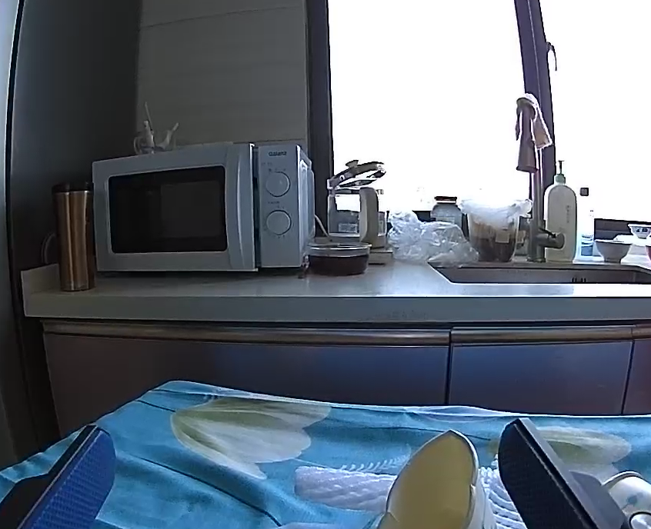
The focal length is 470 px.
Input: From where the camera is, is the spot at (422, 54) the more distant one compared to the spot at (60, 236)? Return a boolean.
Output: true
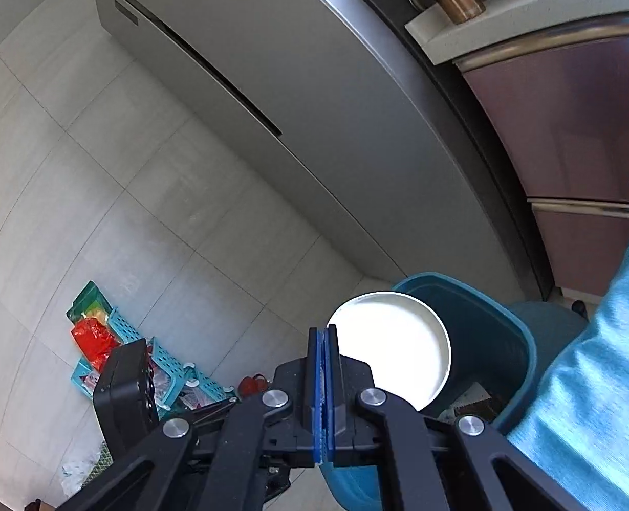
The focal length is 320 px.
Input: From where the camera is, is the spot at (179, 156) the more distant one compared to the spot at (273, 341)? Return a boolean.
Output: false
